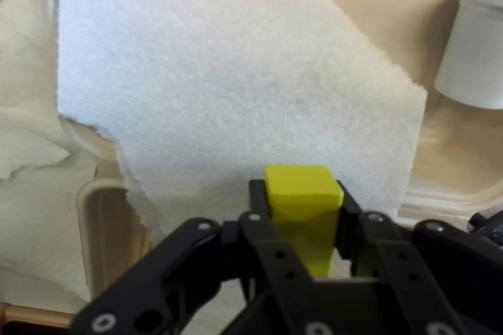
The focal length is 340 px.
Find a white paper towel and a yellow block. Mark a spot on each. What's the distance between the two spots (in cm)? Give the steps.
White paper towel: pixel (247, 93), depth ≈ 17.3 cm
Yellow block: pixel (303, 209), depth ≈ 14.2 cm
Difference across the image ≈ 5.9 cm
Depth difference = 17.3 - 14.2 = 3.1 cm
Total distance = sqrt(difference across the image^2 + depth difference^2) = sqrt(5.9^2 + 3.1^2) = 6.7 cm
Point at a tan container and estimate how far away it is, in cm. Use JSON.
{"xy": [457, 167], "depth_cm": 19.5}
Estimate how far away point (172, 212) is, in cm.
18.8
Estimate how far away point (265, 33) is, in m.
0.167
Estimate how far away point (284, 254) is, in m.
0.098
